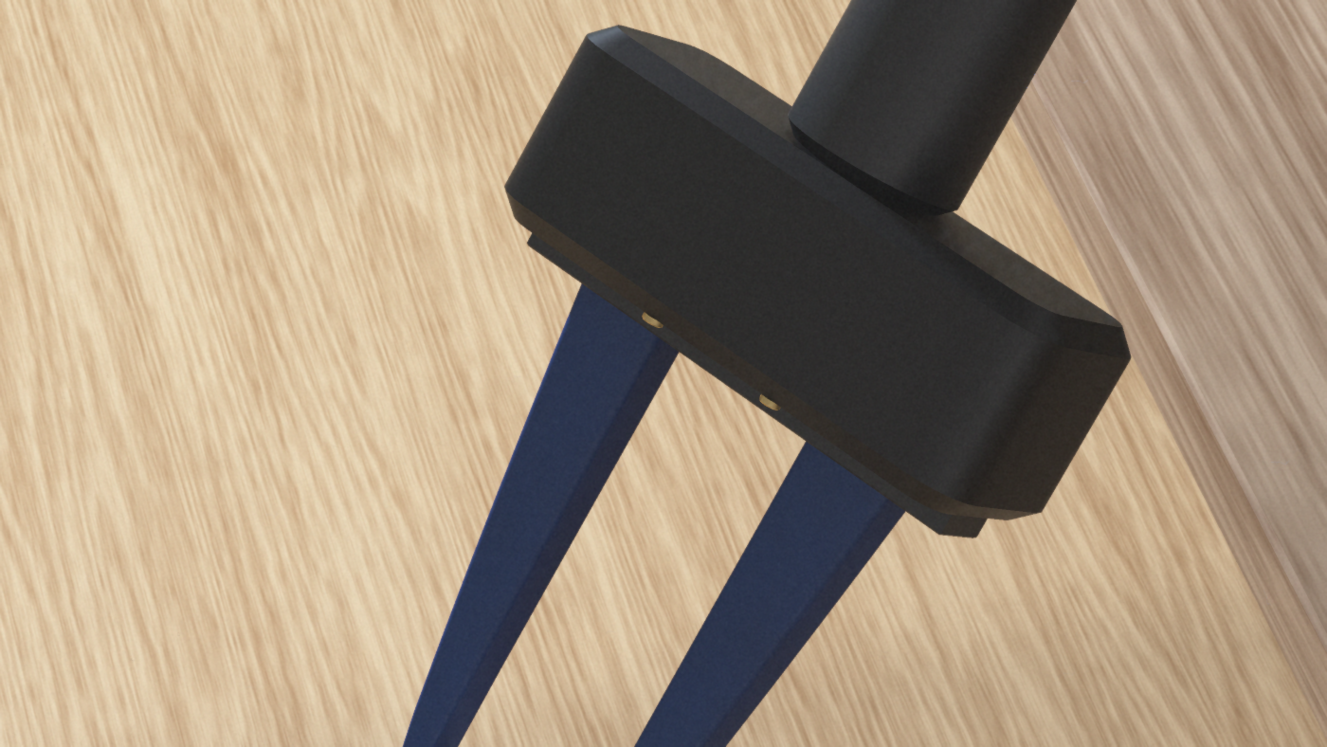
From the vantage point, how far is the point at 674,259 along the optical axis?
90.0 centimetres

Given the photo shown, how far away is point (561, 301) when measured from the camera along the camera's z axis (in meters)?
2.41

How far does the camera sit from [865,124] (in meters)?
0.89

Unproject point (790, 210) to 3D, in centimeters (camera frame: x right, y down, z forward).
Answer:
(2.6, -3.4, 88.7)

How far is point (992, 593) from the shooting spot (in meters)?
2.28

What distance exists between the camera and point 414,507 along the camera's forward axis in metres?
2.28

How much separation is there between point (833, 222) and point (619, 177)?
53 millimetres

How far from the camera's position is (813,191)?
884 mm

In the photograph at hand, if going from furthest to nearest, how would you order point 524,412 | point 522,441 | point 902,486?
point 524,412
point 522,441
point 902,486

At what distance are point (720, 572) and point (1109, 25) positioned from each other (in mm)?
783

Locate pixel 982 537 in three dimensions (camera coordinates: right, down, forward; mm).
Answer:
(172, 88, 2307)

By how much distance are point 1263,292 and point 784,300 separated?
0.58 m

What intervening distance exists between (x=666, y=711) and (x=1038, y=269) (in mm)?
123

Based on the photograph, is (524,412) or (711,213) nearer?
(711,213)

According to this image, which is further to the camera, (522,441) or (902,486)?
(522,441)

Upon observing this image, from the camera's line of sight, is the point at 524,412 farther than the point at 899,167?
Yes

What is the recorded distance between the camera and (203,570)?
223.8 centimetres

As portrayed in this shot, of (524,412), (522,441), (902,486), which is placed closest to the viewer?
(902,486)

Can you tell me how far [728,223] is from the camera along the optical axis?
894 millimetres

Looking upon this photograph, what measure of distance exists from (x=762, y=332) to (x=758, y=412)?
1.47 metres

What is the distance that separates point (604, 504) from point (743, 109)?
4.599 ft

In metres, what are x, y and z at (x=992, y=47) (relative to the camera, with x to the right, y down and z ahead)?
(0.068, -0.067, 0.883)

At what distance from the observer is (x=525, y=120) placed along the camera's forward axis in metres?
2.51
